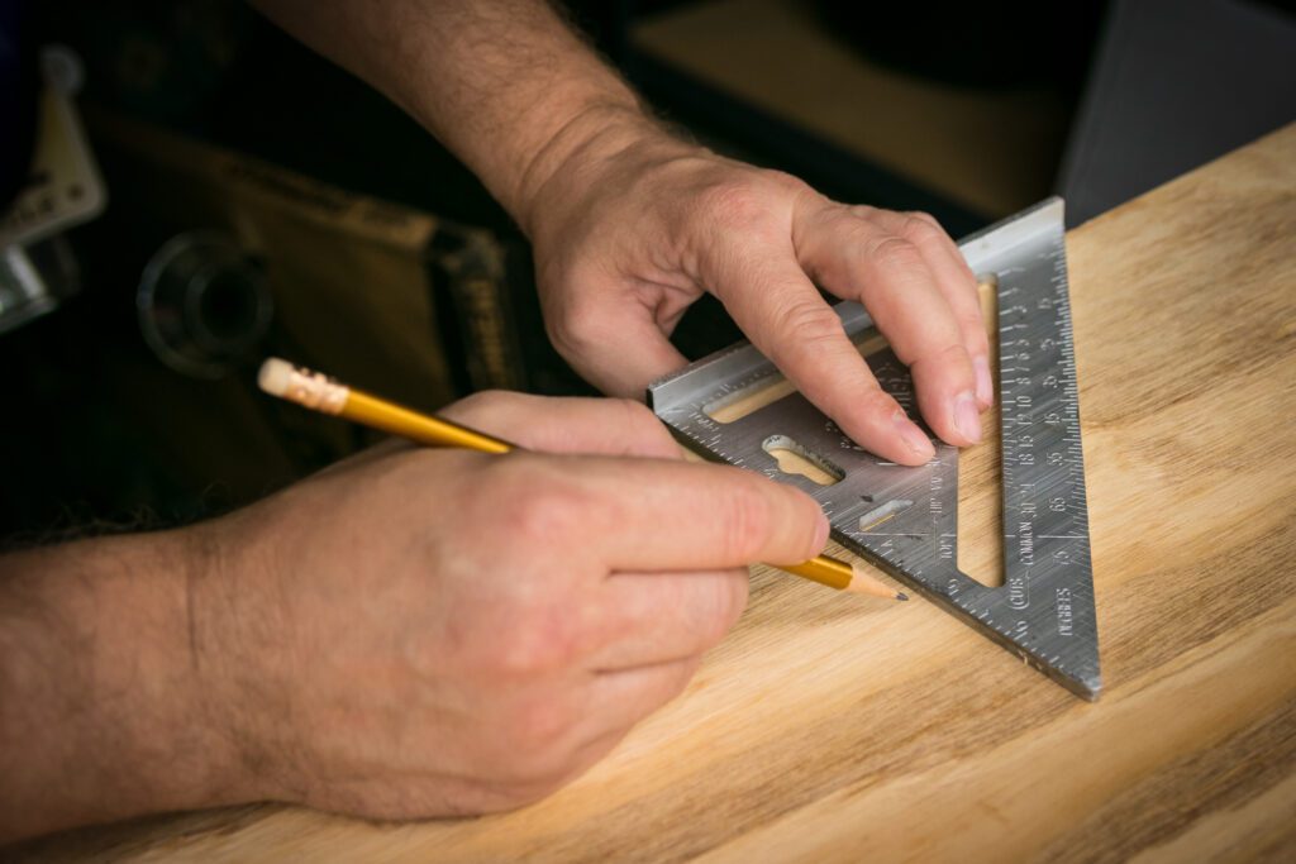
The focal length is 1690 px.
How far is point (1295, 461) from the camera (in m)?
0.540
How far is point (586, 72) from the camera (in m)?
0.708
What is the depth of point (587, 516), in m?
0.445
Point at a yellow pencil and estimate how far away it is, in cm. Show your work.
Position in the image: (465, 435)
Edges: (262, 368), (905, 596)
Size in pixels = √((905 − 262)² + (596 − 368)²) = 682 px
True size ≈ 18.2 cm
Distance from the camera = focal length × true size ÷ size in pixels = 1690 × 18.2 ÷ 682 = 45.1 cm
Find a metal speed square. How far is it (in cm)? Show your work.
Position in the image: (928, 490)
Edges: (742, 342), (1087, 552)
Size in pixels = √((1087 − 742)² + (552 − 342)²) = 404 px
True size ≈ 13.1 cm
Distance from the camera = focal length × true size ÷ size in pixels = 1690 × 13.1 ÷ 404 = 54.8 cm
